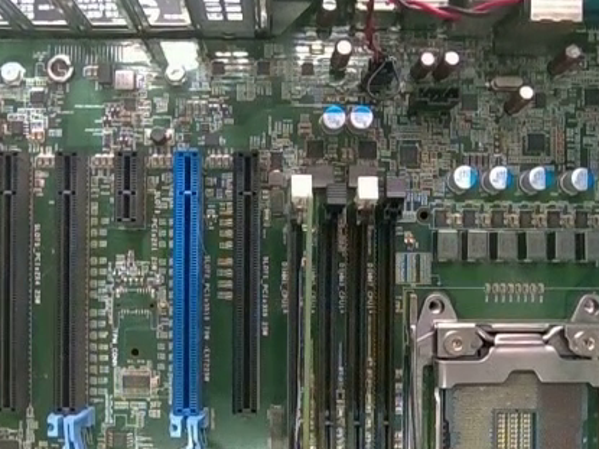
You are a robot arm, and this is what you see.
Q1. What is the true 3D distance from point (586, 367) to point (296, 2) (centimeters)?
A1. 16.4 centimeters

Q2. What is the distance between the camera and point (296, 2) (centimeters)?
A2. 20.9 centimeters

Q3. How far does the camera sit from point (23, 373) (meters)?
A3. 0.191 meters

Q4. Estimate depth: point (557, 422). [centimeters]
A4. 19.9 centimeters

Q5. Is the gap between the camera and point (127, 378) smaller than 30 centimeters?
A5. Yep

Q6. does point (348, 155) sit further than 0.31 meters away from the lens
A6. Nope

